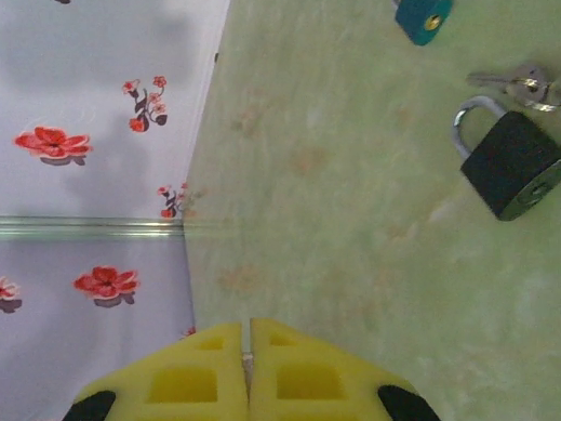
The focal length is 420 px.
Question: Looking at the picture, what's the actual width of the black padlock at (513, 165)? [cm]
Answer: Around 3.1 cm, I'd say.

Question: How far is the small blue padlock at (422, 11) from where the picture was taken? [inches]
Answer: Roughly 8.0 in.

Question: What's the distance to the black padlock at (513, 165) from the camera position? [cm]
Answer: 15.2 cm.

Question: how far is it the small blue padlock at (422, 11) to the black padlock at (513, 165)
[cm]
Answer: ~9.3 cm

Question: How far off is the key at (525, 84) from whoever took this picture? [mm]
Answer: The key at (525, 84) sits about 158 mm away.

